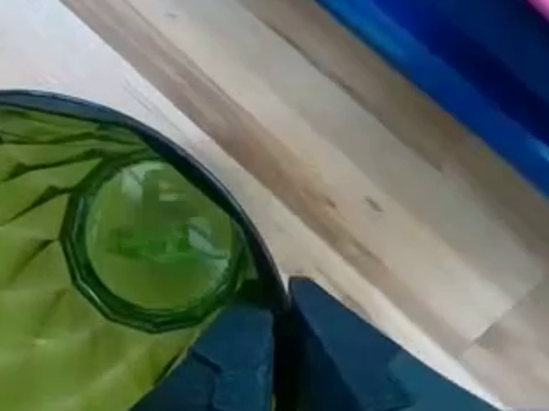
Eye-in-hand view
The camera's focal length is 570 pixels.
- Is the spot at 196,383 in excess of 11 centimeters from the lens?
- Nope
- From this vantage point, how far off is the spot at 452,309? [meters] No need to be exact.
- 0.20 meters
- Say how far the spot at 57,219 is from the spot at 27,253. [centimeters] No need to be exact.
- 1 centimeter
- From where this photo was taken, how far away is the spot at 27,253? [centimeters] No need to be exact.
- 14 centimeters
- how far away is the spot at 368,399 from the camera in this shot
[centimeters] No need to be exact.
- 6 centimeters
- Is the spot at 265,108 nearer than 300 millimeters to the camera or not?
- Yep
